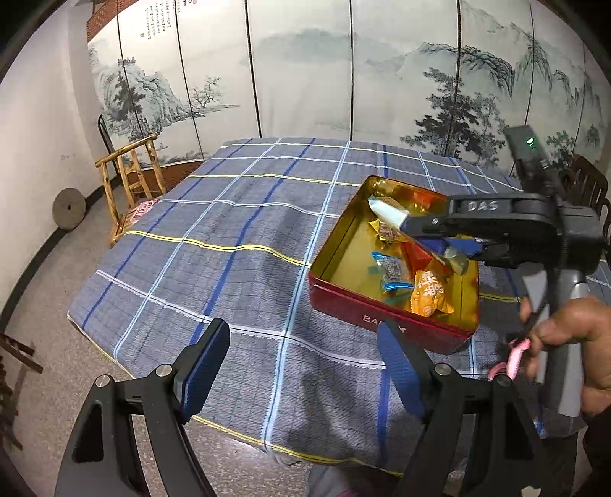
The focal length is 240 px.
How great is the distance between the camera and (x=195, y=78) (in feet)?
3.159

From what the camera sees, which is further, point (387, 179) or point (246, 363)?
point (387, 179)

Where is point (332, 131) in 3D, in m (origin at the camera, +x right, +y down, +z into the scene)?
(0.146, -0.652, 1.067)

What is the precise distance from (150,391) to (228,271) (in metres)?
0.239

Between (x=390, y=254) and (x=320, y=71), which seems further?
(x=320, y=71)

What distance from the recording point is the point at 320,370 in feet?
0.648

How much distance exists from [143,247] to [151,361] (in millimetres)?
222

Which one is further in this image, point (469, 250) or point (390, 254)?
point (390, 254)

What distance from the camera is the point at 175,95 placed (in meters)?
1.057

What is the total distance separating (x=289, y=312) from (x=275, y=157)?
44.6 centimetres

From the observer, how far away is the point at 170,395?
62 millimetres

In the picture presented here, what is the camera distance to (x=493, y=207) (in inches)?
4.32

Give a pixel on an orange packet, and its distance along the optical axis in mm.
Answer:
(430,293), 216 mm

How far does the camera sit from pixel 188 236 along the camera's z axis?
1.140 ft

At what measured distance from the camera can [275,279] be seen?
274 mm

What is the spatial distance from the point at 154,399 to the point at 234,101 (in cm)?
139.3

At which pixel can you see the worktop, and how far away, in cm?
(237,237), 33.4 cm

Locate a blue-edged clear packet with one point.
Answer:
[391, 272]

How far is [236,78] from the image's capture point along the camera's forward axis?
0.940m

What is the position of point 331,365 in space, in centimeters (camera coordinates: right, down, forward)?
(2.6, 9.9, 20.3)

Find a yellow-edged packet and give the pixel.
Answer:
(388, 230)
